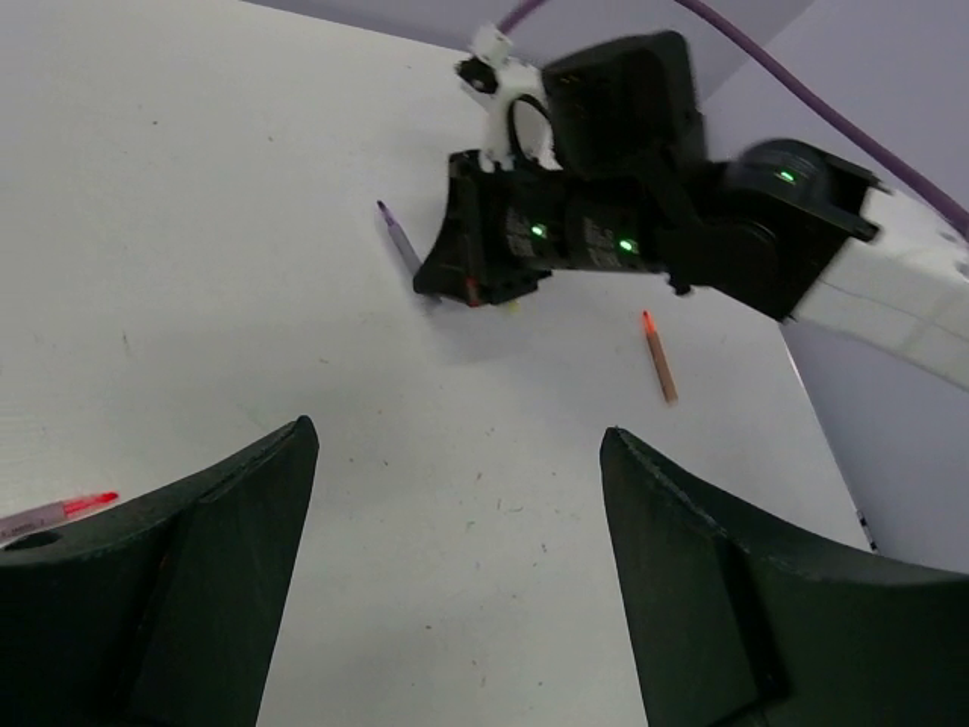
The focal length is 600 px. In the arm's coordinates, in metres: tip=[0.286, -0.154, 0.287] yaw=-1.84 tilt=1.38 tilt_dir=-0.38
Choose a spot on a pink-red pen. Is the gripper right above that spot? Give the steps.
Pink-red pen: pixel (49, 515)
Going straight down, the gripper lands at: (248, 569)
Gap right in the image ≈ -0.110 m
Gap up in the image ≈ 0.017 m
Image right, in the arm's axes = (cos(yaw), sin(yaw)) = (cos(-1.84), sin(-1.84)) = (-0.266, -0.964)
Image up, in the arm's axes = (-sin(yaw), cos(yaw)) = (0.964, -0.266)
Move = gap right · image right + gap up · image up = -0.110 · (-0.266, -0.964) + 0.017 · (0.964, -0.266) = (0.046, 0.102) m
Goal = tip + move = (0.286, -0.154) + (0.046, 0.102) = (0.332, -0.052) m
Distance to move = √(0.046² + 0.102²) = 0.112 m
Lined up (within 0.02 m)? 0.112 ≥ 0.02, so no
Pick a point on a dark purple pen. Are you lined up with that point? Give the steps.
Dark purple pen: pixel (395, 230)
Going straight down, the gripper lands at: (248, 569)
Gap right in the image ≈ 0.066 m
Gap up in the image ≈ 0.283 m
Image right, in the arm's axes = (cos(yaw), sin(yaw)) = (cos(-1.84), sin(-1.84)) = (-0.266, -0.964)
Image up, in the arm's axes = (-sin(yaw), cos(yaw)) = (0.964, -0.266)
Move = gap right · image right + gap up · image up = 0.066 · (-0.266, -0.964) + 0.283 · (0.964, -0.266) = (0.255, -0.139) m
Goal = tip + move = (0.286, -0.154) + (0.255, -0.139) = (0.541, -0.293) m
Distance to move = √(0.255² + (-0.139)²) = 0.290 m
Lined up (within 0.02 m)? 0.290 ≥ 0.02, so no
